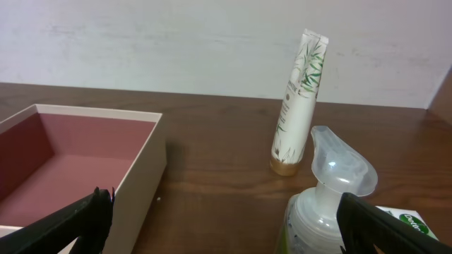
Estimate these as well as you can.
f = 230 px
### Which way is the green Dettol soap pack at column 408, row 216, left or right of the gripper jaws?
Right

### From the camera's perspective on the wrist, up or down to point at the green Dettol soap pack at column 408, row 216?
Down

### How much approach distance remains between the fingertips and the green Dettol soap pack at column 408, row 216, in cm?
About 13.1 cm

